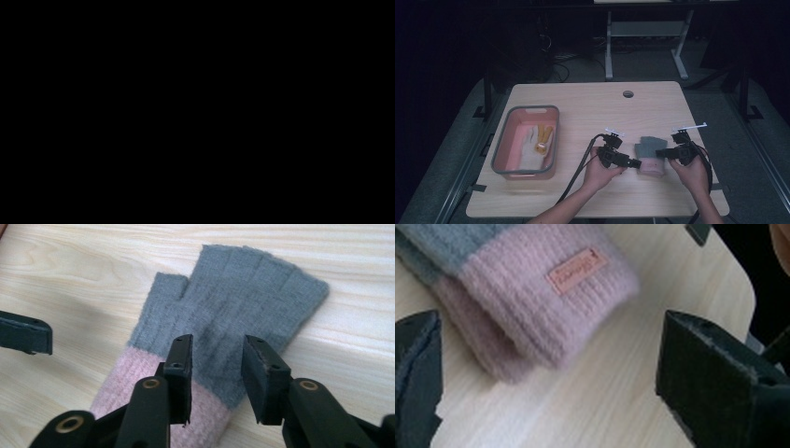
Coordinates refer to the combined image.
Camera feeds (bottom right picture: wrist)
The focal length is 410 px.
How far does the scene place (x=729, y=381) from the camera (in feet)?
0.268

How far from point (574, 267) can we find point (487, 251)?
4.1 cm

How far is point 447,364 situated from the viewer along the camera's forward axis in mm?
154

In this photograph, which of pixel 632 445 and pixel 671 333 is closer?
pixel 671 333

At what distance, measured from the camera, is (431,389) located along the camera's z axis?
0.297 feet

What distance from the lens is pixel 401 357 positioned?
0.240 ft

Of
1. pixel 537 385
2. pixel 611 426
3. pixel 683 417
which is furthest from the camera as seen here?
pixel 611 426

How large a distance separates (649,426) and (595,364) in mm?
46

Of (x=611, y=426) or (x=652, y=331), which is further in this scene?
(x=652, y=331)

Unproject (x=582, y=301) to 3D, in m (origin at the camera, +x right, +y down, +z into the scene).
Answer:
(-0.005, -0.015, 0.177)

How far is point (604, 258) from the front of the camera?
19.5 centimetres

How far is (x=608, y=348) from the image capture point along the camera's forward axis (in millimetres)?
221

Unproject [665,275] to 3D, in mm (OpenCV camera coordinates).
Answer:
(48, -41, 283)

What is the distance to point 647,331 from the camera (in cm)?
25.0

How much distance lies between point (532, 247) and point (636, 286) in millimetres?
60

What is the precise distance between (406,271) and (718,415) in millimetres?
126

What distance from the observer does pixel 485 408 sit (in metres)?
0.160

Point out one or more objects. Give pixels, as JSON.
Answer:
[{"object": "pink cuff", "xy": [545, 282]}]
